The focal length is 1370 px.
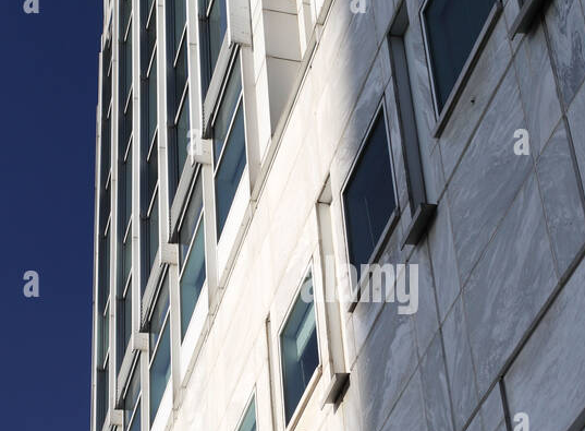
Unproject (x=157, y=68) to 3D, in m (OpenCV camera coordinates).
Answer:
(-3.22, -3.50, 33.38)

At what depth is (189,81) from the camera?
2879 centimetres

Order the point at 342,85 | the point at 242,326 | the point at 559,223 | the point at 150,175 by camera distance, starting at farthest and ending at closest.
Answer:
the point at 150,175 → the point at 242,326 → the point at 342,85 → the point at 559,223

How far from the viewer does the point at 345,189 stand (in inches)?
703

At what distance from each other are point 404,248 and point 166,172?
606 inches

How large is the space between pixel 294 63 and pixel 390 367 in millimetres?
8326

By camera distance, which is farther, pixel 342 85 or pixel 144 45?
pixel 144 45

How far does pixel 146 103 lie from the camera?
115 feet

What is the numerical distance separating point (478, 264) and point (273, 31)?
33.6ft

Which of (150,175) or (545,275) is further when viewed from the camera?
(150,175)

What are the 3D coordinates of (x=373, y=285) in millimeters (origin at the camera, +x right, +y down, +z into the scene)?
(967, 835, 16369)

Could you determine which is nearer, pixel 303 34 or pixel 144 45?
pixel 303 34

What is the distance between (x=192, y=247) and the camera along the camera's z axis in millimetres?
27273

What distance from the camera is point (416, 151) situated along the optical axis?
1562 centimetres

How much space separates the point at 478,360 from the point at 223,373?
34.4 ft

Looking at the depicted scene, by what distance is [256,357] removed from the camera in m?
21.0

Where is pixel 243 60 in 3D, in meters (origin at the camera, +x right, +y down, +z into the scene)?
(-0.82, -2.61, 23.54)

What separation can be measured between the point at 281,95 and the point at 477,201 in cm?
886

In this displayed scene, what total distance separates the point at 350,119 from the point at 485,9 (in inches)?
158

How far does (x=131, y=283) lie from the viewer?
34347mm

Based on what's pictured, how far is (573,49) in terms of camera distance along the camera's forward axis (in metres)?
11.9

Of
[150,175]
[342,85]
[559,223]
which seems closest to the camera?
[559,223]

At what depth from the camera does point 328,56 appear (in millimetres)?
19266
